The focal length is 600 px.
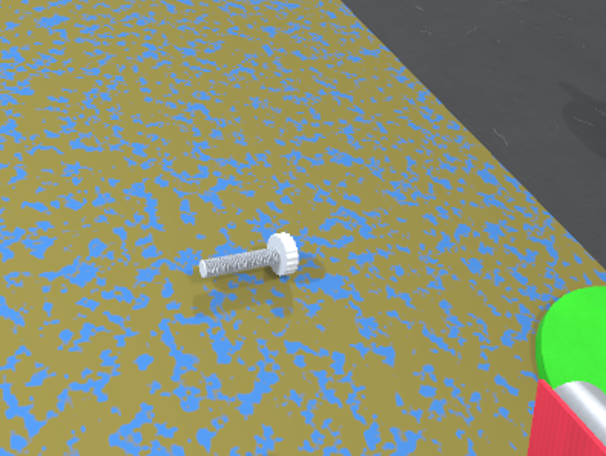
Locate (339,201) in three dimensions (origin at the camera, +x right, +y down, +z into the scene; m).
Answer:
(0.015, -0.011, 0.248)

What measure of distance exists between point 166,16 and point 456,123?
0.545ft

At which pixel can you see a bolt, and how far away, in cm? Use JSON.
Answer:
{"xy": [272, 257], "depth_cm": 20.2}

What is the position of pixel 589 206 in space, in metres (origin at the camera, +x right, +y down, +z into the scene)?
(0.136, -0.010, 0.299)

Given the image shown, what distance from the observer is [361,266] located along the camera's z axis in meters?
0.22

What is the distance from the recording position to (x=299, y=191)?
0.809 ft

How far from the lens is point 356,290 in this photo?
21.4cm

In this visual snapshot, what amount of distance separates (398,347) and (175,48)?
192 millimetres

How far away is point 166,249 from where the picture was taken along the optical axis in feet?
0.67

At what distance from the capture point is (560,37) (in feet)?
1.52

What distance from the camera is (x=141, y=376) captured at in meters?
0.17

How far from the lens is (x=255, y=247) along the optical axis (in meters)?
0.22

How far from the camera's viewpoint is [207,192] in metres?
0.23
